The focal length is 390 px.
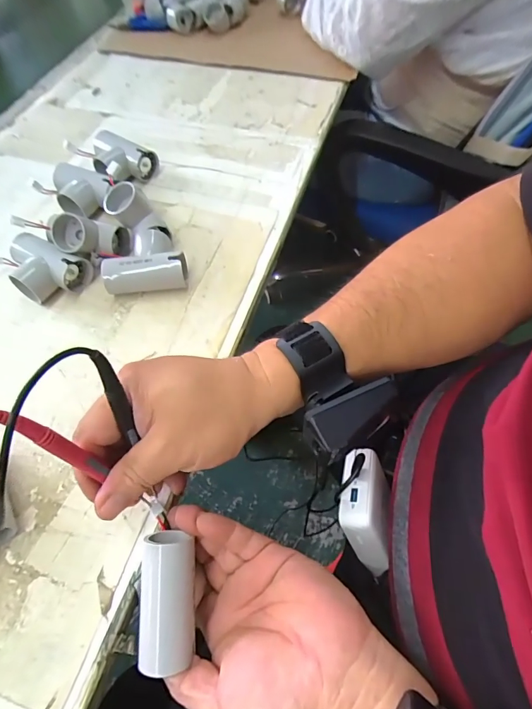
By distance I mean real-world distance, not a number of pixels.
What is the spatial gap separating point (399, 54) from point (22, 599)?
0.758 metres

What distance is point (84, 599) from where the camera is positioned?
10.02 inches

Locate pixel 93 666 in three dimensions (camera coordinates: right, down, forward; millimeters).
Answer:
(-105, 190, 238)

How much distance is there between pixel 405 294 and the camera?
0.850ft

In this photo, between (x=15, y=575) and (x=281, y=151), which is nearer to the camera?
(x=15, y=575)

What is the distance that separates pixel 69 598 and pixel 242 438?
15.6 centimetres

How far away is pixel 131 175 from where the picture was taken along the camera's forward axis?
45.9 centimetres

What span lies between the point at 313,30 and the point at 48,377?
643 mm

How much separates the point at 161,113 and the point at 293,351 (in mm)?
461

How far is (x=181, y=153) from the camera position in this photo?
48.9cm

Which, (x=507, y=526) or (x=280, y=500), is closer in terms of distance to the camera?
(x=507, y=526)

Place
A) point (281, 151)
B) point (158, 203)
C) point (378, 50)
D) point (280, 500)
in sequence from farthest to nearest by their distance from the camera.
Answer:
point (280, 500) > point (378, 50) > point (281, 151) > point (158, 203)

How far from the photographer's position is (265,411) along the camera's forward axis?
24.8 cm

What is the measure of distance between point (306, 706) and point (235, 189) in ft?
1.485

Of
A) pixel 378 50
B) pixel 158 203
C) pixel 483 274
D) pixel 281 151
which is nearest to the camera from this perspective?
pixel 483 274

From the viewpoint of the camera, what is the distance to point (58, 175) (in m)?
0.433

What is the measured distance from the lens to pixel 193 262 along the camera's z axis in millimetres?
401

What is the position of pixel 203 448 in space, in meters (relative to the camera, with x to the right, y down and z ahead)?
(-0.037, 0.055, 0.231)

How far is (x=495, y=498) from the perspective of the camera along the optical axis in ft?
0.674

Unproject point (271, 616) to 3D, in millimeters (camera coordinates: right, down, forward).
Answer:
(3, 161, 241)

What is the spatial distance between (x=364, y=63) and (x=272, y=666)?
0.703 meters

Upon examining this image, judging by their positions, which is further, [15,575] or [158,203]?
[158,203]

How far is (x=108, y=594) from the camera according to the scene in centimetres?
25.6
